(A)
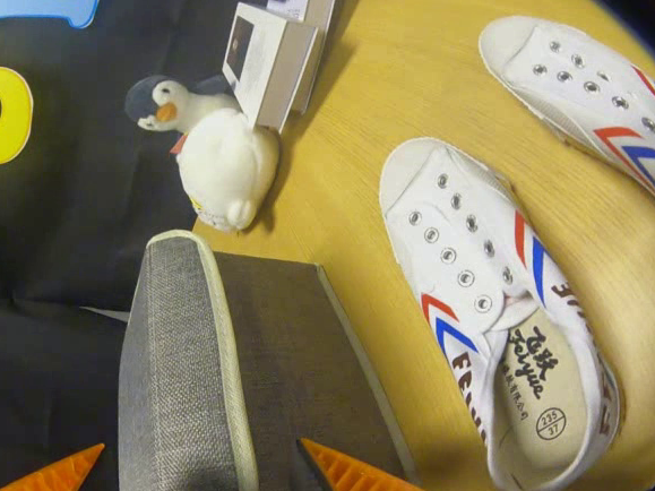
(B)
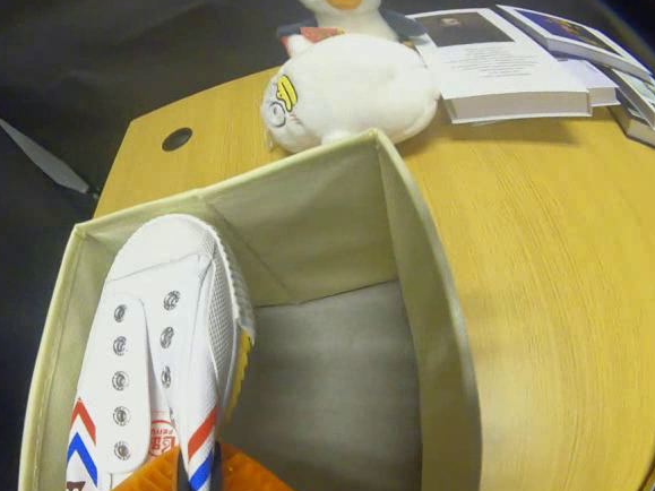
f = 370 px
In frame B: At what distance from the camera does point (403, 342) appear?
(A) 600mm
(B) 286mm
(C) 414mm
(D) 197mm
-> (B)
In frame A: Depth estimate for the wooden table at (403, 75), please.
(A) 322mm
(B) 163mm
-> (A)
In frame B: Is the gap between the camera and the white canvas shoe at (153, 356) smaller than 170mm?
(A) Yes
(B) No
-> (A)
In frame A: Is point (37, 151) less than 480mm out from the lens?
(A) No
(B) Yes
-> (A)
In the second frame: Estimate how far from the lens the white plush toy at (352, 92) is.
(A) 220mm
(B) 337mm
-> (B)
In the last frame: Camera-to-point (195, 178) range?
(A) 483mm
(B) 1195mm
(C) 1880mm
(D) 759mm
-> (A)
